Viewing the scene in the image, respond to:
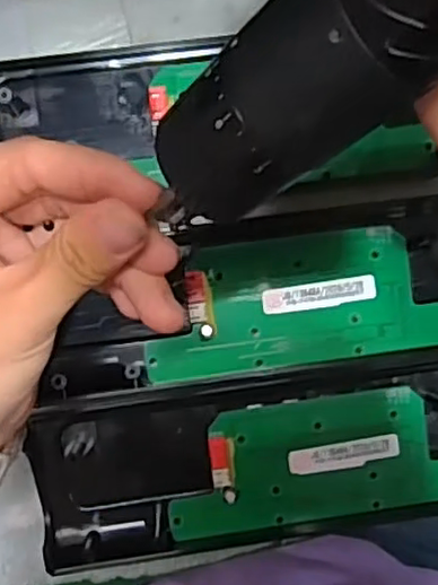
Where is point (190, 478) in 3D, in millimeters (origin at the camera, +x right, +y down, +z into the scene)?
(-13, 82, 293)

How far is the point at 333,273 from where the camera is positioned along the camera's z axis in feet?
0.985

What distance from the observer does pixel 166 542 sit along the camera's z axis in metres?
0.293

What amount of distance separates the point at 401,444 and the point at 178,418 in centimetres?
9.9

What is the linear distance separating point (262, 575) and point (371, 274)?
0.221m

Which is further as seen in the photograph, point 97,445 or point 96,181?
point 97,445

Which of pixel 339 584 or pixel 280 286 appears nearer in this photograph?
pixel 280 286

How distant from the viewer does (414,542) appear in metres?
0.485

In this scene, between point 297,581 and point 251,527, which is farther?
point 297,581

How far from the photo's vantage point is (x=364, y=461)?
29.4 centimetres

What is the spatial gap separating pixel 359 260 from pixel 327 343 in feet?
0.126

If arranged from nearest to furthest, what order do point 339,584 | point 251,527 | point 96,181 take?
point 96,181, point 251,527, point 339,584

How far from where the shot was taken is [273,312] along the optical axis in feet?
0.974

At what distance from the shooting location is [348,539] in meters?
0.451

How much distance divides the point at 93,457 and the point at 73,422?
0.018 metres

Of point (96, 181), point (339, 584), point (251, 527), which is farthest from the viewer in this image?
point (339, 584)

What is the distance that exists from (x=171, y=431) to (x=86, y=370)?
4.8cm

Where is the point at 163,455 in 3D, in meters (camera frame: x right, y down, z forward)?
(-0.025, 0.072, 0.296)

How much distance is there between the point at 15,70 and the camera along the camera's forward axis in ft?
0.999

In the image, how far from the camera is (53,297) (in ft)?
0.700

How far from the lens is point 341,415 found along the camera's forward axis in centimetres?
29.5

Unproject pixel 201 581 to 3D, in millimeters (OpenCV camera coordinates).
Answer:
(-11, 183, 413)

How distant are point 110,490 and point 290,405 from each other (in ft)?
0.289
